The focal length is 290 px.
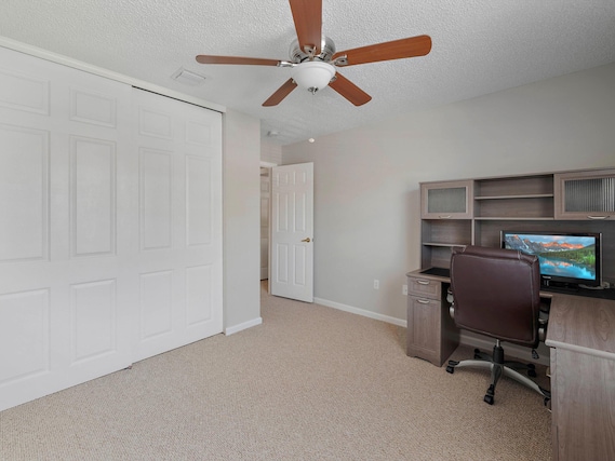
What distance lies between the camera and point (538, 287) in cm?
182

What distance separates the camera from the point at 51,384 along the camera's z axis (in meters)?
2.11

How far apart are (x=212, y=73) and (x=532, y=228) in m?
3.00

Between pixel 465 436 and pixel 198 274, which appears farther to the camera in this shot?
pixel 198 274

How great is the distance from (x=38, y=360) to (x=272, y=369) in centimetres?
166

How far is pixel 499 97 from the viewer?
269cm

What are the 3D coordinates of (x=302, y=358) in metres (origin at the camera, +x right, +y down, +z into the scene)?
(-0.05, 1.15, 2.62)

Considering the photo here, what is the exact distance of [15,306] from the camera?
1.97 meters

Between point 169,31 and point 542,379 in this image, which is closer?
point 169,31

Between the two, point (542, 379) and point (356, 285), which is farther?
point (356, 285)

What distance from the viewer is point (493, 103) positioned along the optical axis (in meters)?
2.73

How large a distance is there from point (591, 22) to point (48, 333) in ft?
13.5

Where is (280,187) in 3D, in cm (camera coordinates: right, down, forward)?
(-41, -67, 453)

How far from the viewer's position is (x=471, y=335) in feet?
9.37

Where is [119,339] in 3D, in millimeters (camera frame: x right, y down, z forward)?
(-1549, 899, 2421)

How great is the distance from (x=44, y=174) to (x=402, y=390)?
300cm

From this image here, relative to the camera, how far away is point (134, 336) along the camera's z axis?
2.54 metres

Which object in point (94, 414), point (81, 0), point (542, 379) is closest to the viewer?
point (81, 0)

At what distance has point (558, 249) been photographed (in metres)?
2.22

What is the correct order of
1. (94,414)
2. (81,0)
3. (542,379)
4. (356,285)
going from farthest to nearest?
1. (356,285)
2. (542,379)
3. (94,414)
4. (81,0)

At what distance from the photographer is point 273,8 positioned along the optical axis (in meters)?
1.64

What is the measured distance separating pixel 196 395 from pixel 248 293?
4.43 feet

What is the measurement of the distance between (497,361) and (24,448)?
10.0 ft
